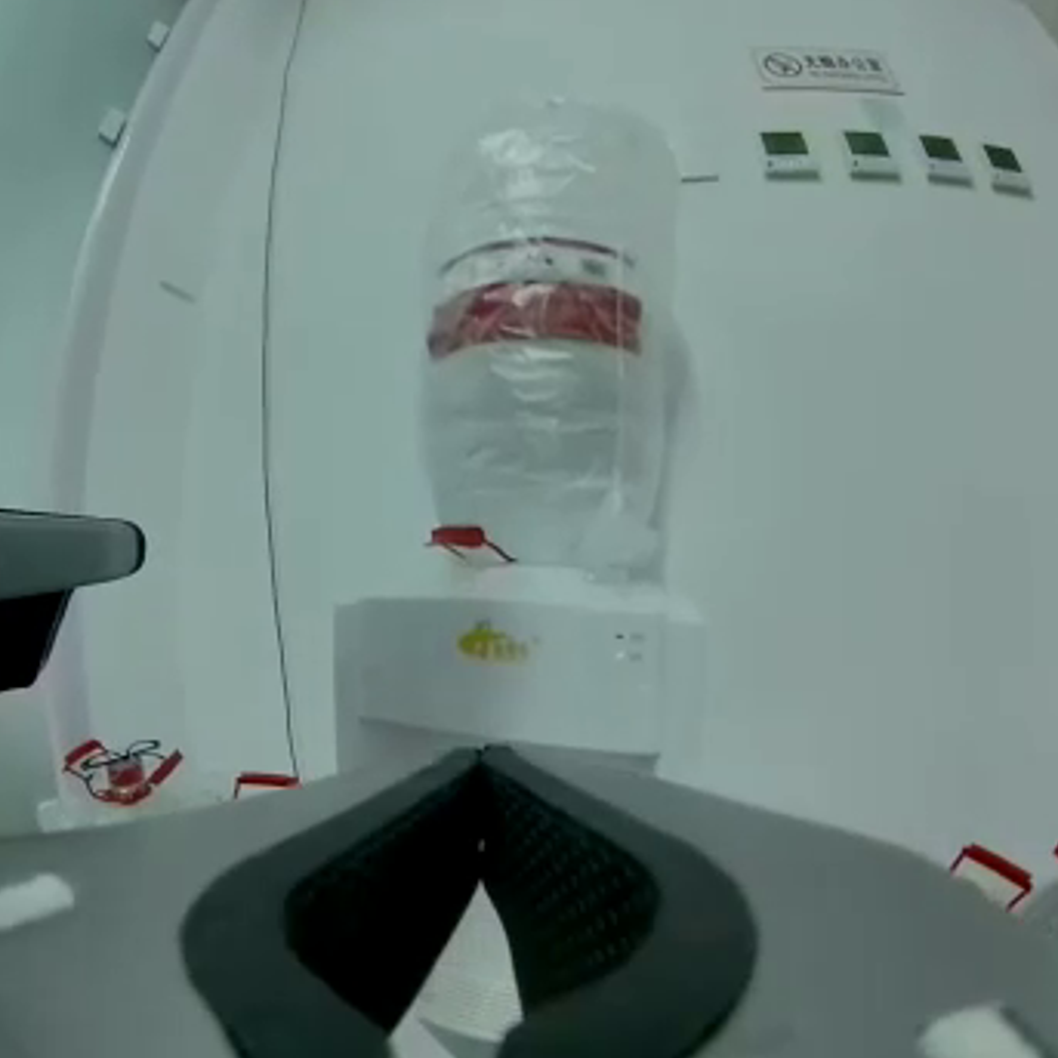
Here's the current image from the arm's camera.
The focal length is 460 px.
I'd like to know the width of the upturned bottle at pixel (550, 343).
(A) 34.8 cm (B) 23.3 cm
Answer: B
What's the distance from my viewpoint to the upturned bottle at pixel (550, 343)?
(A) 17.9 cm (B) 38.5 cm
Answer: B
